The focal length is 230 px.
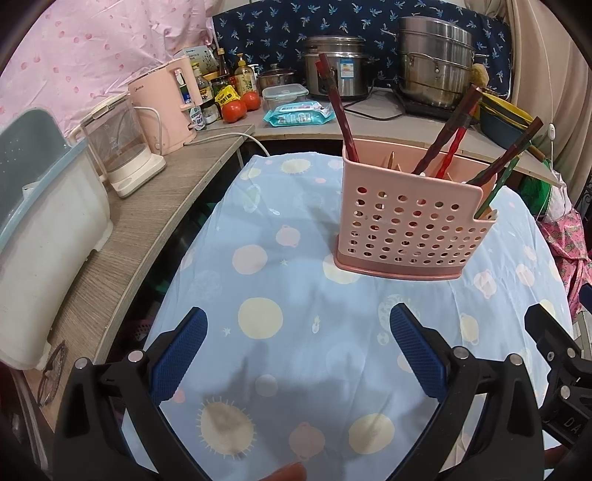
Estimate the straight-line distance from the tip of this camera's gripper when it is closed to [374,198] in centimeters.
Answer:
12.2

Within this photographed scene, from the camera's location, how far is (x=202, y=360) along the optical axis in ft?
0.72

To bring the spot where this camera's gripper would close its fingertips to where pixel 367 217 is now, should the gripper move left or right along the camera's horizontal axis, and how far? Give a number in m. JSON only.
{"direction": "right", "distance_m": 0.071}

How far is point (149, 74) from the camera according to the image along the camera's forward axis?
0.35m

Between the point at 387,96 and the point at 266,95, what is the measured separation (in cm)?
52.1

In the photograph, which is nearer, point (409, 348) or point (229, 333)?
point (409, 348)

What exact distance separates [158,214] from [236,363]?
0.901 feet

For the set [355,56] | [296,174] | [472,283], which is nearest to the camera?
[472,283]

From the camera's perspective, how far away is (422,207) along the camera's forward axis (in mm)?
187

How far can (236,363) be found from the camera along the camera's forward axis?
0.708 ft

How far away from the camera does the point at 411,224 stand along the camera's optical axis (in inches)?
8.19

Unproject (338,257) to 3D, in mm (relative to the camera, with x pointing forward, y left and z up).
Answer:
(281, -52, -22)

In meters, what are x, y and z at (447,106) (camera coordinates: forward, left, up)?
(0.540, -0.506, 0.451)

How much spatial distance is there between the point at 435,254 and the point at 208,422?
315 mm

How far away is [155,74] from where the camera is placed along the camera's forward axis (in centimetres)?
36.2

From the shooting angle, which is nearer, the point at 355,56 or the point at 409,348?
the point at 409,348

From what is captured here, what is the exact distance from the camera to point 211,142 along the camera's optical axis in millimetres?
507

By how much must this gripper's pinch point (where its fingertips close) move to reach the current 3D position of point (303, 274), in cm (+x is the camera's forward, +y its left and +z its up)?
(15.2, -0.9, -0.8)

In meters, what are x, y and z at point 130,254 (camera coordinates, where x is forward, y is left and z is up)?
(0.279, 0.253, -0.022)

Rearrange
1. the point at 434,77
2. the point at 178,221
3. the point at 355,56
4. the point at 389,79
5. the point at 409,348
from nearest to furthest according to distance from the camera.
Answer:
the point at 409,348, the point at 178,221, the point at 434,77, the point at 355,56, the point at 389,79

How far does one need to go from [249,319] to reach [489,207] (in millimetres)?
315

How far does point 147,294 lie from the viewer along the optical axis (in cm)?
52.4

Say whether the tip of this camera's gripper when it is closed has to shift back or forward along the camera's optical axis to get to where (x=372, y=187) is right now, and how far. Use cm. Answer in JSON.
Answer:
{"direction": "forward", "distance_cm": 6.0}

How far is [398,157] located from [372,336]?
0.644 feet

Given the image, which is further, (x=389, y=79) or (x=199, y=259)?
(x=389, y=79)

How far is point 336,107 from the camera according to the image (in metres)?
0.19

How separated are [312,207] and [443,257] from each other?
0.21 metres
